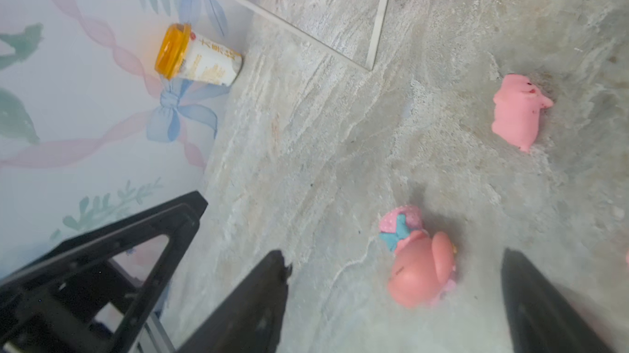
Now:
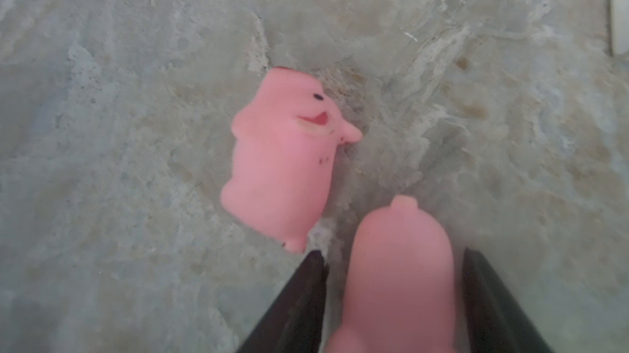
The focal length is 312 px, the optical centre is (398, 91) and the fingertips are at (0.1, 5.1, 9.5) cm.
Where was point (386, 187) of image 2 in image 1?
[569, 128]
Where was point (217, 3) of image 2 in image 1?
[471, 51]
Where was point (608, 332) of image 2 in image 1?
out of view
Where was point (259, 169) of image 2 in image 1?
[507, 113]
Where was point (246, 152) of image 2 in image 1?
[500, 107]
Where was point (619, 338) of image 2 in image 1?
out of view
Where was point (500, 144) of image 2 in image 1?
out of view
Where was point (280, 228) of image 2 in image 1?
[518, 139]
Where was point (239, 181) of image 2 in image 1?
[499, 120]
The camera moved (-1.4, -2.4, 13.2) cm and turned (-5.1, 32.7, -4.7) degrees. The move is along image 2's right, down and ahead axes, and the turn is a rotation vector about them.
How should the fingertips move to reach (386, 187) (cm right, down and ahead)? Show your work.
In image 1: (569, 128)
Lens distortion: small
Without the rotation = (569, 128) rotated by (5.1, -32.7, 4.7) degrees = (374, 102)
Disparity in y = 102 - 187 = -85 px
Pixels from centre = 102 - 91 = 11 px
Depth = (focal length × move down - pixels from centre × move ahead) / disparity = (312 × (-2.4) - 11 × 13.2) / (-85) = (-748.8 - 145.2) / (-85) = -894 / (-85) = 10.5 cm
Right of the camera ≈ -0.4 cm
Down from the camera ≈ 3.0 cm
Offset = (right, down, depth) - fingertips = (-0.4, 3.0, 10.5) - (0.1, 5.1, 9.5) = (-0.5, -2.1, 1.0) cm
Would the fingertips close on that exact spot? no
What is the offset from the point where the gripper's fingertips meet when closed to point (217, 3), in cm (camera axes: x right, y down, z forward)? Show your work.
In image 1: (471, 51)
Lens distortion: small
Without the rotation = (471, 51) rotated by (5.1, -32.7, 4.7) degrees = (292, 19)
Disparity in x = 292 - 217 = 75 px
Pixels from centre = 292 - 398 = -106 px
Depth = (focal length × move right - pixels from centre × move ahead) / disparity = (312 × (-1.4) - (-106) × 13.2) / 75 = (-436.8 - (-1399.2)) / 75 = 962.4 / 75 = 12.8 cm
Right of the camera ≈ -7.4 cm
Down from the camera ≈ -3.3 cm
Offset = (right, down, depth) - fingertips = (-7.4, -3.3, 12.8) - (0.1, 5.1, 9.5) = (-7.5, -8.4, 3.3) cm
Would the fingertips close on that exact spot? no
